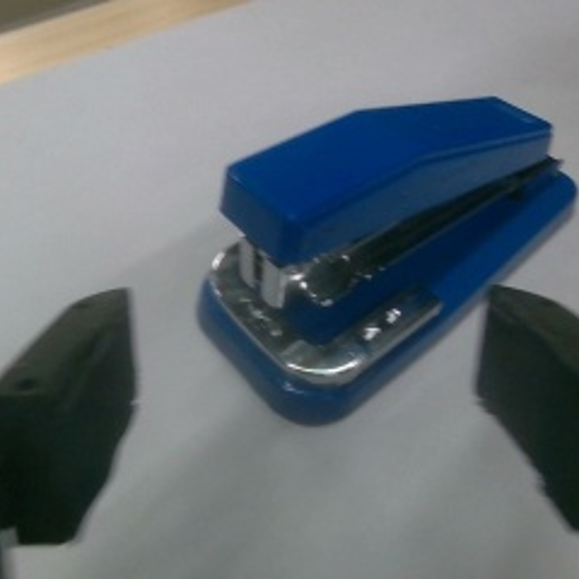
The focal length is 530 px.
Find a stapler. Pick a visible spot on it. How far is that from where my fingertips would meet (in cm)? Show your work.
Where the fingertips would meet: at (300, 324), depth ≈ 11.4 cm
Stapler: at (392, 208), depth ≈ 12.0 cm
Forward = object depth − fingertip depth = 12.0 − 11.4 = 0.6 cm
Right of the fingertips ≈ 2.2 cm
Down from the fingertips ≈ -2.6 cm
Straight-line distance = √(forward² + right² + down²) = √(0.6² + 2.2² + (-2.6)²) = 3.5 cm
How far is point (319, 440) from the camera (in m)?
0.133
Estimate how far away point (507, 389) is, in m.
0.085
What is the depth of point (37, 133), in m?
0.217
